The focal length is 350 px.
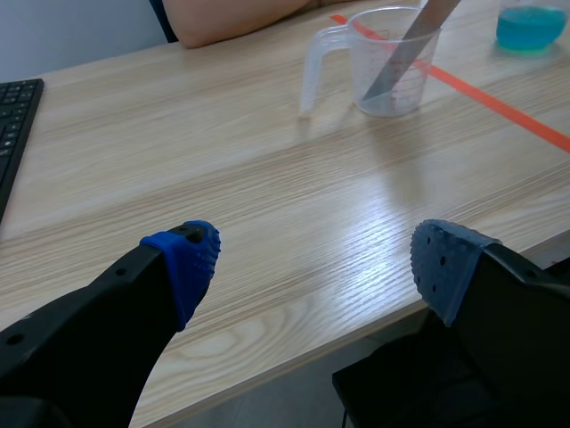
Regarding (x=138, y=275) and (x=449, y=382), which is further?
(x=449, y=382)

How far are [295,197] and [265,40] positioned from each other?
371 mm

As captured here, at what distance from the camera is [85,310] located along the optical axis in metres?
0.072

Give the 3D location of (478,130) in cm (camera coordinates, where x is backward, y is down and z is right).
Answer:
(-35.0, -9.1, 19.2)

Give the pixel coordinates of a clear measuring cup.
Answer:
(387, 76)

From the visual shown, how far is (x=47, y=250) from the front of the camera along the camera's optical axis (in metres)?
0.297

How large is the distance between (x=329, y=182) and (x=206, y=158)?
133 millimetres

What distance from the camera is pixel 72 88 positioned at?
513 millimetres

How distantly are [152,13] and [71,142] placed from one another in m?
0.470

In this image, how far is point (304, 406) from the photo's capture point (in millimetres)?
834

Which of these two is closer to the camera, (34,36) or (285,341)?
(285,341)

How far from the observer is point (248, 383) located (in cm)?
21.3

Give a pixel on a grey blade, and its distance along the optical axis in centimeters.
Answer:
[405, 48], 31.5 centimeters

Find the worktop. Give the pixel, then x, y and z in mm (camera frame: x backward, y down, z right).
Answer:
(206, 169), at (-351, -51, -82)

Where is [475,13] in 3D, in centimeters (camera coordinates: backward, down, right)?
(-55.2, -33.0, 29.8)

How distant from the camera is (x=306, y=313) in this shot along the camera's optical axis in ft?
0.771

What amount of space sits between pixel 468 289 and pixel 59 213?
1.156ft

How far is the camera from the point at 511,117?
36.0 cm

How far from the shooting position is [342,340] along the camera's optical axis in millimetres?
224

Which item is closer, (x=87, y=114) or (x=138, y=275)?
(x=138, y=275)
